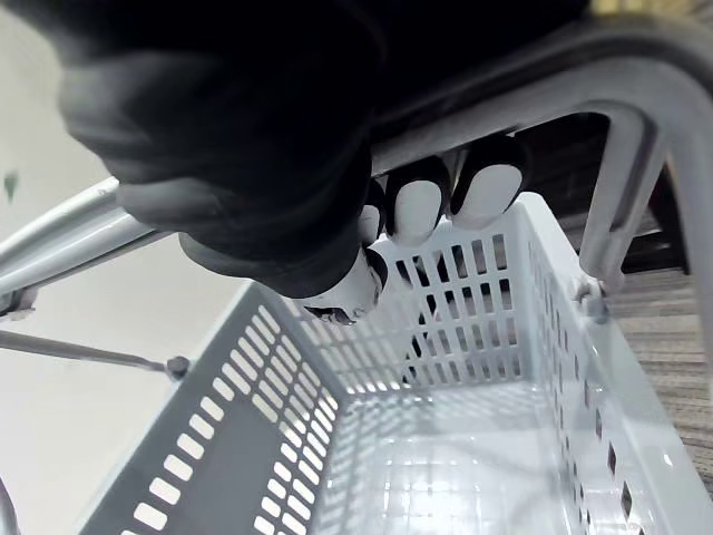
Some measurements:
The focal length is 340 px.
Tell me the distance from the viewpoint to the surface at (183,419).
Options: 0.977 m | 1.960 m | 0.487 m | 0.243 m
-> 0.243 m
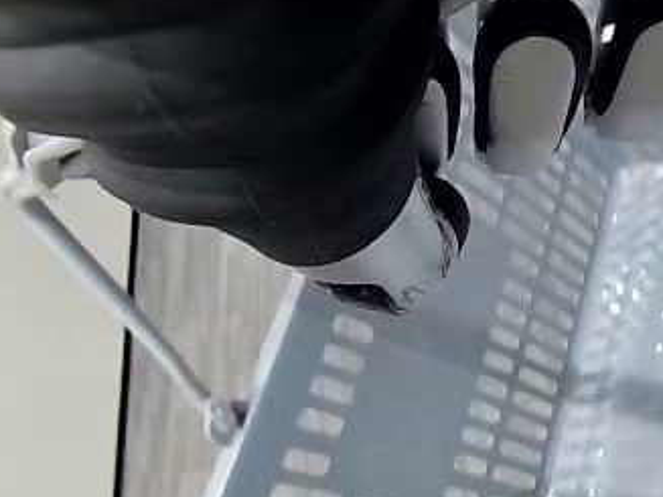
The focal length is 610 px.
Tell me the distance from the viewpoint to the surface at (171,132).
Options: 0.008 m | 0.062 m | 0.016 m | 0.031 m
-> 0.062 m
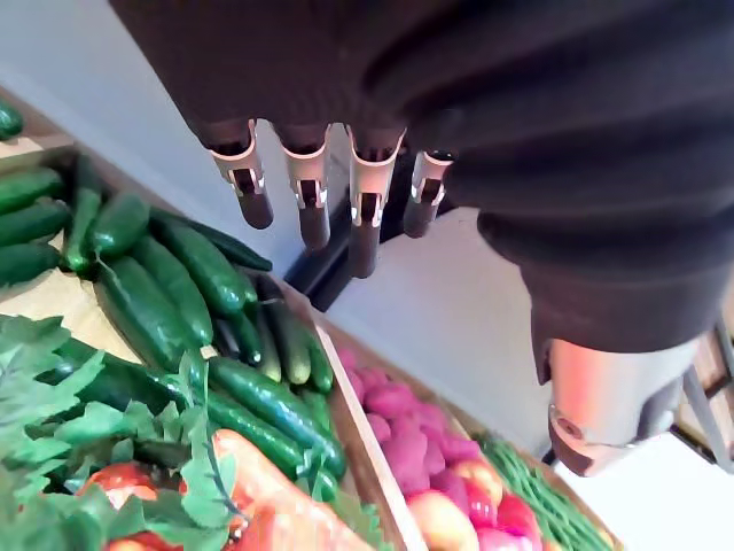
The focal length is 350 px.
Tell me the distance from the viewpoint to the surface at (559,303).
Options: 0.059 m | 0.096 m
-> 0.096 m
